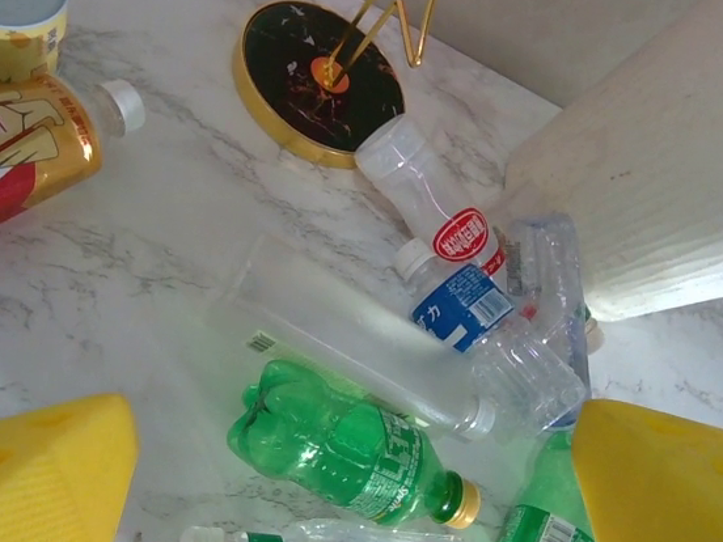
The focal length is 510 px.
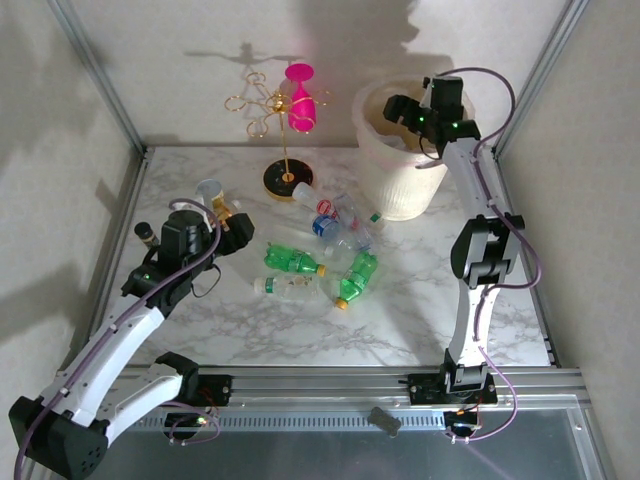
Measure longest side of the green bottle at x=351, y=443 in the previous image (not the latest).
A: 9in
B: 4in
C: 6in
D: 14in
C: 6in
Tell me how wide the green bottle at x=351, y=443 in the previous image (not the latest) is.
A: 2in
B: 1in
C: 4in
A: 2in
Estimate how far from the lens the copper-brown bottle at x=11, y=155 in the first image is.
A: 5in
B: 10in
B: 10in
